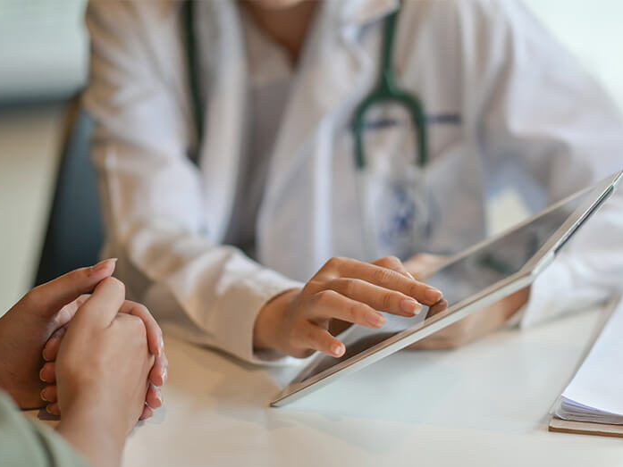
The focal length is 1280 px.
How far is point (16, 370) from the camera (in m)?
0.739
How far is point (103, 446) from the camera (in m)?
0.642
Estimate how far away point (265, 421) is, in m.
0.754
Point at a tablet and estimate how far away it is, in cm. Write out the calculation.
Position in the image: (461, 287)
Endpoints: (271, 404), (622, 174)
Size in the image = sqrt((622 - 271)^2 + (404 - 174)^2) = 420 px
Real size: about 24.5 cm
Depth = focal length * real size / size in the image = 1280 * 24.5 / 420 = 74.7 cm
